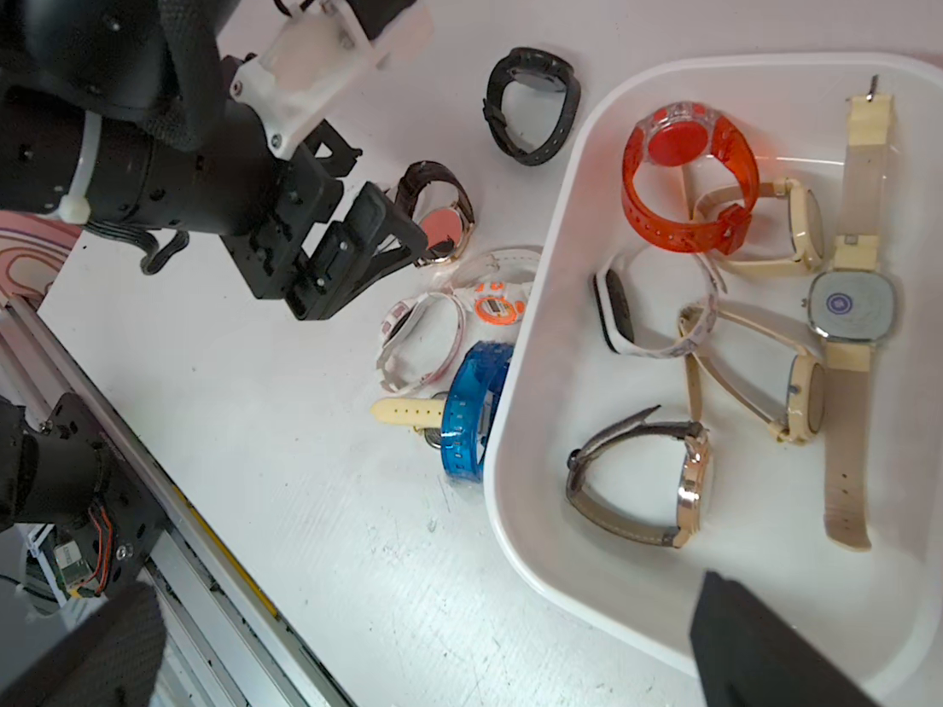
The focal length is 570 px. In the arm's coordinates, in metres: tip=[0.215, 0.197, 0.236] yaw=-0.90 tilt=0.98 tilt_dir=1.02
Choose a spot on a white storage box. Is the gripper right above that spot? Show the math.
White storage box: at (864, 601)
Spot straight below the gripper: (646, 587)
Error right in the image ≈ 0.085 m
Error up in the image ≈ -0.004 m
Image right, in the arm's axes = (cos(yaw), sin(yaw)) = (cos(-0.90), sin(-0.90)) = (0.622, -0.783)
Image up, in the arm's axes = (-sin(yaw), cos(yaw)) = (0.783, 0.622)
Move = error right · image right + error up · image up = 0.085 · (0.622, -0.783) + (-0.004) · (0.783, 0.622) = (0.050, -0.069) m
New position = tip + move = (0.215, 0.197) + (0.050, -0.069) = (0.265, 0.128) m
Length of the move = √(0.050² + (-0.069)²) = 0.085 m
Lined up (within 0.02 m)? 0.085 ≥ 0.02, so no
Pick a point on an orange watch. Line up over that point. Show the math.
Orange watch: at (687, 132)
Spot straight below the gripper: (646, 587)
Error right in the image ≈ 0.055 m
Error up in the image ≈ 0.204 m
Image right, in the arm's axes = (cos(yaw), sin(yaw)) = (cos(-0.90), sin(-0.90)) = (0.622, -0.783)
Image up, in the arm's axes = (-sin(yaw), cos(yaw)) = (0.783, 0.622)
Move = error right · image right + error up · image up = 0.055 · (0.622, -0.783) + 0.204 · (0.783, 0.622) = (0.194, 0.084) m
New position = tip + move = (0.215, 0.197) + (0.194, 0.084) = (0.409, 0.281) m
Length of the move = √(0.194² + 0.084²) = 0.211 m
Lined up to begin with (within 0.02 m)? 0.211 ≥ 0.02, so no
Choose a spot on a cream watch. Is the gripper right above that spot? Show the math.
Cream watch: at (852, 292)
Spot straight below the gripper: (646, 587)
Error right in the image ≈ 0.111 m
Error up in the image ≈ 0.119 m
Image right, in the arm's axes = (cos(yaw), sin(yaw)) = (cos(-0.90), sin(-0.90)) = (0.622, -0.783)
Image up, in the arm's axes = (-sin(yaw), cos(yaw)) = (0.783, 0.622)
Move = error right · image right + error up · image up = 0.111 · (0.622, -0.783) + 0.119 · (0.783, 0.622) = (0.162, -0.013) m
New position = tip + move = (0.215, 0.197) + (0.162, -0.013) = (0.377, 0.184) m
Length of the move = √(0.162² + (-0.013)²) = 0.163 m
Lined up (within 0.02 m)? 0.163 ≥ 0.02, so no
